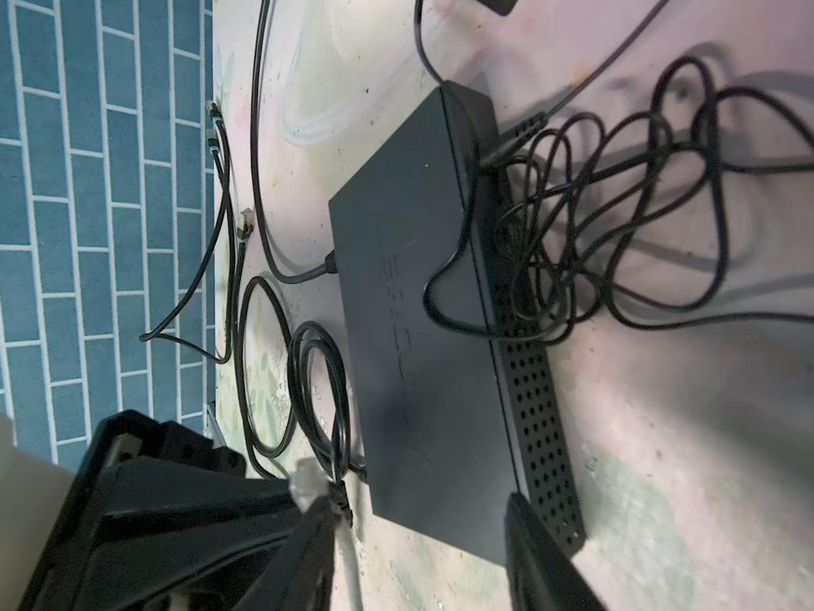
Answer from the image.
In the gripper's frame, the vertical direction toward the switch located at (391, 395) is down.
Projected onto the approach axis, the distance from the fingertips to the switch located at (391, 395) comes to 75 mm.
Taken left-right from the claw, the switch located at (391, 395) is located 8 mm to the left.
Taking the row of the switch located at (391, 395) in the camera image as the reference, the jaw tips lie below it.
